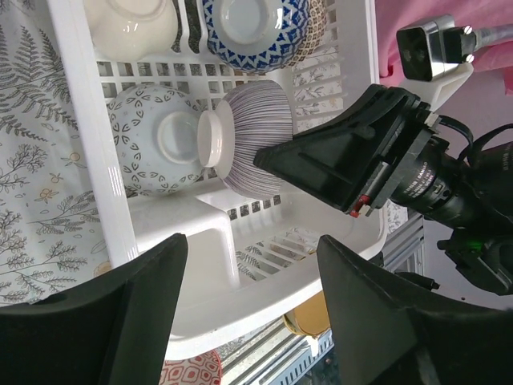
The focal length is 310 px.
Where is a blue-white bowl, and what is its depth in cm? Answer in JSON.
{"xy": [255, 35], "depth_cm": 29.6}
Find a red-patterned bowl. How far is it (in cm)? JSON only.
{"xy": [202, 369], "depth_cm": 34.1}
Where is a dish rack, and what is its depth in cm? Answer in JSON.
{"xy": [264, 232], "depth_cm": 43.5}
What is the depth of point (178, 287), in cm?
13.1
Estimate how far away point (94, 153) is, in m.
0.175
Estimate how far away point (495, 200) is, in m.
0.230
